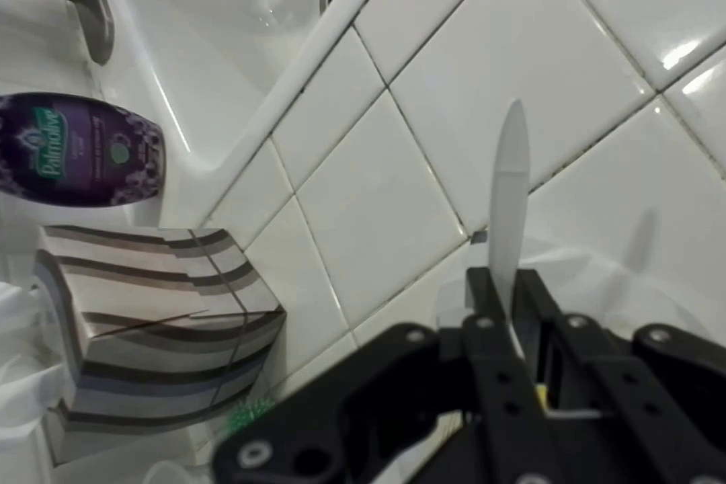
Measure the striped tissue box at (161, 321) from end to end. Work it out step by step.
True size ≈ 14.9 cm
Edge pixels: (154, 228), (170, 429)
Size in pixels = √((170 - 154)² + (429 - 228)²) = 202 px
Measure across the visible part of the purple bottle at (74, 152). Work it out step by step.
True size ≈ 10.0 cm
Edge pixels: (74, 96), (74, 206)
Size in pixels = 206 - 96 = 110 px
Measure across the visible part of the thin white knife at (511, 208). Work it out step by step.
True size ≈ 1.2 cm
Edge pixels: (490, 207), (526, 210)
Size in pixels = √((526 - 490)² + (210 - 207)²) = 36 px
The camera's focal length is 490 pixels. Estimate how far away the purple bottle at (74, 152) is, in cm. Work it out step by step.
Distance = focal length × true size / size in pixels = 490 × 10.0 / 110 = 44.5 cm
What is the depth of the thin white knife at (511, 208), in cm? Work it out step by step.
Distance = focal length × true size / size in pixels = 490 × 1.2 / 36 = 16.3 cm
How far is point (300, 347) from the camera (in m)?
0.36
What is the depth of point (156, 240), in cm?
36.8
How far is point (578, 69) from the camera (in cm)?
23.1
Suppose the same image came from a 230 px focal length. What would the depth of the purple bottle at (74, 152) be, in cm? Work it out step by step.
Distance = focal length × true size / size in pixels = 230 × 10.0 / 110 = 20.9 cm
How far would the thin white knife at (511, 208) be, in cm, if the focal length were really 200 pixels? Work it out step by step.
Distance = focal length × true size / size in pixels = 200 × 1.2 / 36 = 6.7 cm
